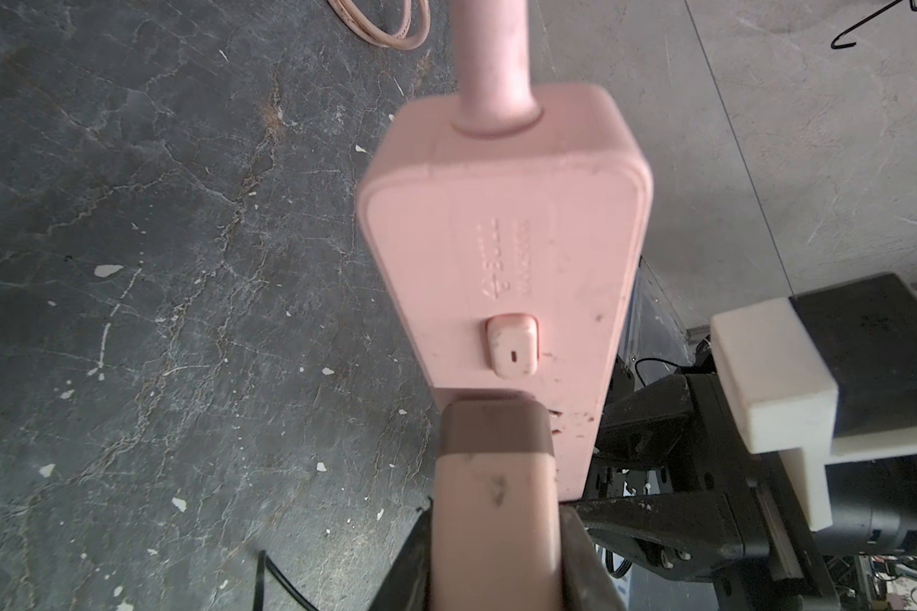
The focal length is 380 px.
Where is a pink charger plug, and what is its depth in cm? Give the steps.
Location: (497, 554)
Edge pixels: (430, 532), (560, 532)
Size in pixels = 560 - 430 = 130 px
Real size: about 2.5 cm
Depth = focal length * real size / size in pixels = 380 * 2.5 / 130 = 7.3 cm
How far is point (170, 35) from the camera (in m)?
0.200
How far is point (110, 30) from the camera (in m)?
0.182
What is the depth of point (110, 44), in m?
0.181
